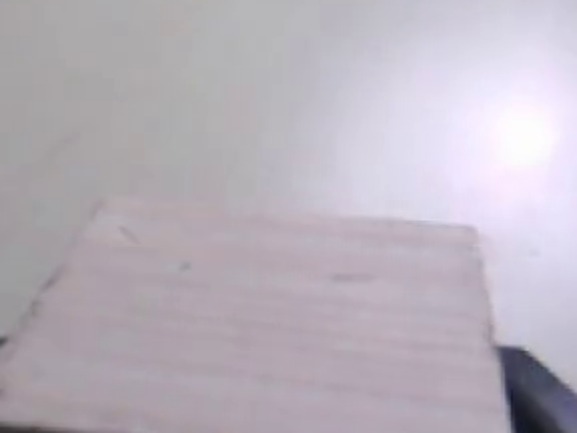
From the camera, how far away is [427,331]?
104 mm

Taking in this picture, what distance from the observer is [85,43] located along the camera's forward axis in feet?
2.294

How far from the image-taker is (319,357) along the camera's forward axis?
0.322 feet

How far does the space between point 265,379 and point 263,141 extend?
54.0 centimetres

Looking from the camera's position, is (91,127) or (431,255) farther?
(91,127)

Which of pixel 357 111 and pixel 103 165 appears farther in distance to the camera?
pixel 357 111

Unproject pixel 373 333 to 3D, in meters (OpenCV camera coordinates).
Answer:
(0.009, 0.012, 0.103)

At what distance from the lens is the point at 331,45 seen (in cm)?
74.3

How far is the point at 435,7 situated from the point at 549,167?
0.732 feet

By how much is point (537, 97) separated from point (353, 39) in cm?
14.4

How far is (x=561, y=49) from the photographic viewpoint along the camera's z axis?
0.782 meters

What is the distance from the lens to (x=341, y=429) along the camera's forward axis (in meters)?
0.089

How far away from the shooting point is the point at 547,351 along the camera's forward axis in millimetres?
515

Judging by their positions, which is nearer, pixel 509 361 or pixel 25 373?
pixel 25 373

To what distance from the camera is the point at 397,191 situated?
1.988ft

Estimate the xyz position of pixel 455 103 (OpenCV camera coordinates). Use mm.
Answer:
(118, -80, 697)

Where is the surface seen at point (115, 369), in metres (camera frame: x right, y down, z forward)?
(-0.017, 0.015, 0.095)

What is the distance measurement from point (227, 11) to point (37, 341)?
2.267ft

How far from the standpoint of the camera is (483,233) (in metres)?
0.585

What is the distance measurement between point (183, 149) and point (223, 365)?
20.66 inches

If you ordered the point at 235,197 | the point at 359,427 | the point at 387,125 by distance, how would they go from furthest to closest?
1. the point at 387,125
2. the point at 235,197
3. the point at 359,427

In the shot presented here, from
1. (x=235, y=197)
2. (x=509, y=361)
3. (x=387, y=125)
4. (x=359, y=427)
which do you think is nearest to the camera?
(x=359, y=427)

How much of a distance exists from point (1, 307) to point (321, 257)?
403 mm
